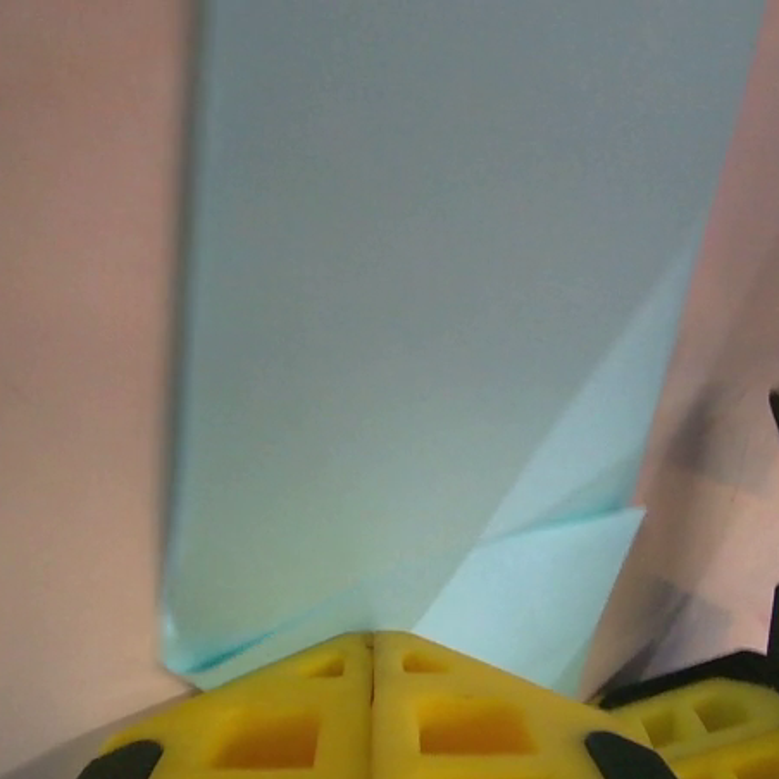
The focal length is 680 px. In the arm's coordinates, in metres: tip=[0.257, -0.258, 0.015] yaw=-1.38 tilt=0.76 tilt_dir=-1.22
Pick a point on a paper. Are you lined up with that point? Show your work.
Paper: pixel (450, 197)
Going straight down, the gripper lands at: (366, 660)
Offset right in the picture ≈ 0.013 m
Offset up in the picture ≈ 0.062 m
Picture right, in the arm's axes = (cos(yaw), sin(yaw)) = (cos(-1.38), sin(-1.38)) = (0.190, -0.982)
Picture up, in the arm's axes = (-sin(yaw), cos(yaw)) = (0.982, 0.190)
Move = offset right · picture right + offset up · picture up = 0.013 · (0.190, -0.982) + 0.062 · (0.982, 0.190) = (0.063, -0.001) m
New position = tip + move = (0.257, -0.258) + (0.063, -0.001) = (0.320, -0.259) m
Distance to move = √(0.063² + (-0.001)²) = 0.063 m
Lined up (within 0.02 m)? 0.063 ≥ 0.02, so no
